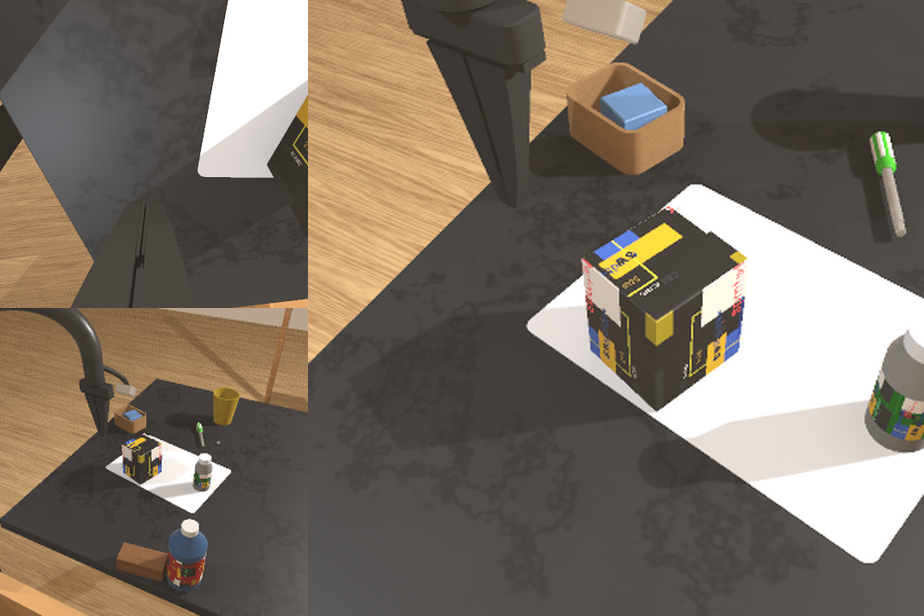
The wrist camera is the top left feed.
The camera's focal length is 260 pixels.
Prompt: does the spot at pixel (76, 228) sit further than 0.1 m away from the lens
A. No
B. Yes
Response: B

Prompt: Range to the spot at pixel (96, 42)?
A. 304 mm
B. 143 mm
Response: B

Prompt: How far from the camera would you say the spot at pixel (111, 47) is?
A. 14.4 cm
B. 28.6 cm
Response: A

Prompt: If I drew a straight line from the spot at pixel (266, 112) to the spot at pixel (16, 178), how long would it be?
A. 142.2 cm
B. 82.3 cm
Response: A

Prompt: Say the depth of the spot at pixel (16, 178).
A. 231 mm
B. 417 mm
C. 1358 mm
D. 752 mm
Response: C

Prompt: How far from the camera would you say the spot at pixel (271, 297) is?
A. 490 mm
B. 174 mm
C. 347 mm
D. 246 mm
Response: C

